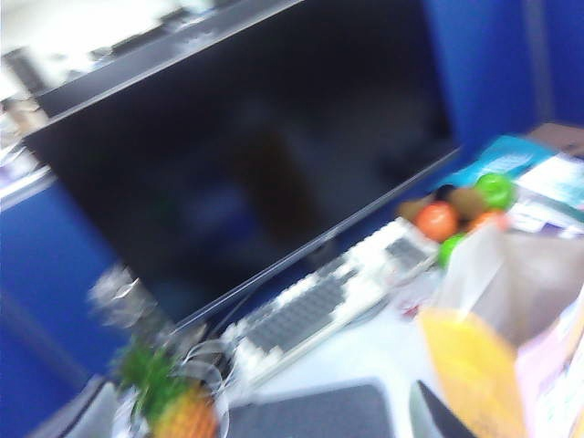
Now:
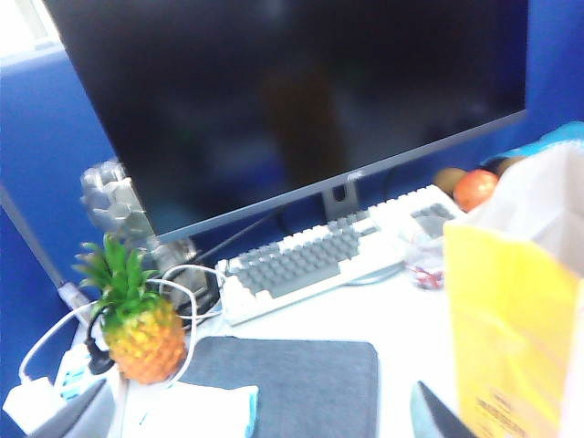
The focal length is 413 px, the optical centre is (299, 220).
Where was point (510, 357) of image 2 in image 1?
[482, 394]
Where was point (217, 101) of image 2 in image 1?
[208, 205]
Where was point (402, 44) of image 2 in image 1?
[351, 124]
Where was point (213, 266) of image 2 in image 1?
[224, 333]
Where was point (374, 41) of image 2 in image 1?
[328, 128]
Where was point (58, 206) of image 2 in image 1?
[76, 311]
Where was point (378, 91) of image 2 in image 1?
[338, 164]
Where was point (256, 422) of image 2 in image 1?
out of view
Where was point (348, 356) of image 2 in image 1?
[359, 395]
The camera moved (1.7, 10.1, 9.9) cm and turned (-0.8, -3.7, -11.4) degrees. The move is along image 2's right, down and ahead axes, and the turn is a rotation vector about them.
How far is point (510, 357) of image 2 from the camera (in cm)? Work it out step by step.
Match in image 1: (482, 394)
Lens distortion: small
Without the rotation = (482, 394) rotated by (0.8, 3.7, 11.4) degrees = (475, 428)
Parallax in y = 428 - 357 = 71 px
Pixels from centre = 428 - 220 = 208 px
Depth = (focal length · move down - pixels from centre · move ahead) / parallax = (413 · 10.1 - 208 · 9.9) / 71 = (4171.3 - 2059.2) / 71 = 2112.1 / 71 = 29.7 cm
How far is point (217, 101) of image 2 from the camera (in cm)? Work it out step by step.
Match in image 1: (208, 205)
Lens distortion: small
Without the rotation = (208, 205) rotated by (0.8, 3.7, 11.4) degrees = (241, 185)
Parallax in y = 185 - 101 = 84 px
Pixels from centre = 185 - 220 = -35 px
Depth = (focal length · move down - pixels from centre · move ahead) / parallax = (413 · 10.1 - (-35) · 9.9) / 84 = (4171.3 - (-346.5)) / 84 = 4517.8 / 84 = 53.8 cm
